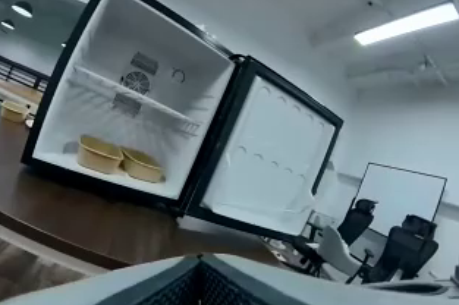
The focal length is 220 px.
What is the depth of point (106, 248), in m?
0.330
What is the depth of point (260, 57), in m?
3.225
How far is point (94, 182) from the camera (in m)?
0.489
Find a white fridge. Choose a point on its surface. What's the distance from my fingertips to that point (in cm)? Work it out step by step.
Where the fingertips would meet: at (216, 247), depth ≈ 11.0 cm
White fridge: at (241, 142), depth ≈ 59.4 cm
Forward = object depth − fingertip depth = 59.4 − 11.0 = 48.4 cm
Right of the fingertips ≈ 9.9 cm
Down from the fingertips ≈ -6.2 cm
Total distance = √(forward² + right² + down²) = √(48.4² + 9.9² + (-6.2)²) = 49.8 cm
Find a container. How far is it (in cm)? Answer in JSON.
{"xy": [100, 156], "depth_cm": 49.8}
